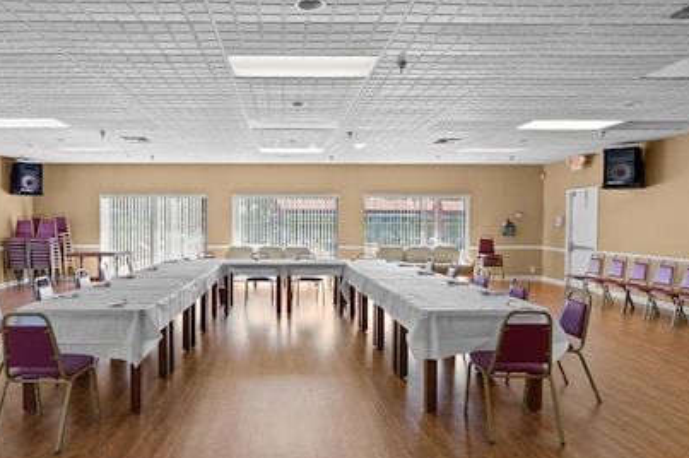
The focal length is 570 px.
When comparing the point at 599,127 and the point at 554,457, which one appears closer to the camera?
the point at 554,457

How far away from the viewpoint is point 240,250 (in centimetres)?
1073

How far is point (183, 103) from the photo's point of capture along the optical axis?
254 inches

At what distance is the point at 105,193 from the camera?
13291mm

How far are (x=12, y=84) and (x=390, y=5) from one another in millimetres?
4004

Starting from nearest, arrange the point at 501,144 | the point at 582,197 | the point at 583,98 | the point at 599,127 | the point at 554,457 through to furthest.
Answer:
the point at 554,457 → the point at 583,98 → the point at 599,127 → the point at 501,144 → the point at 582,197

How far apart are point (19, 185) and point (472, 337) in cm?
1088

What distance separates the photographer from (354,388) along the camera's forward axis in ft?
15.9

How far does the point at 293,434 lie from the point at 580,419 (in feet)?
6.96

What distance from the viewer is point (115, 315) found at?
155 inches

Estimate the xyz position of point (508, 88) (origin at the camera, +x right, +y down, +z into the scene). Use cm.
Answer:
(163, -142, 591)

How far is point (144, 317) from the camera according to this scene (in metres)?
3.99

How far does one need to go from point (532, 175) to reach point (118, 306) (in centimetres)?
1216

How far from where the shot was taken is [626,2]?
12.1 feet

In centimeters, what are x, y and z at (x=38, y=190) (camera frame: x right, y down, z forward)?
(-669, -84, 1181)

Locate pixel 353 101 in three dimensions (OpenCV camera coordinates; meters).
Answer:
(0.08, -1.45, 6.50)

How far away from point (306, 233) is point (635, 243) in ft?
22.8

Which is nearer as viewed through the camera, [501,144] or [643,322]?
[643,322]

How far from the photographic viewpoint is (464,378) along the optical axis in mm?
5297

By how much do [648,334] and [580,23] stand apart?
199 inches

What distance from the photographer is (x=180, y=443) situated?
3.57 metres

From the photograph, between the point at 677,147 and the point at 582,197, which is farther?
the point at 582,197

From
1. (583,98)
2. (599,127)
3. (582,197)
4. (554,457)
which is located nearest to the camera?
(554,457)
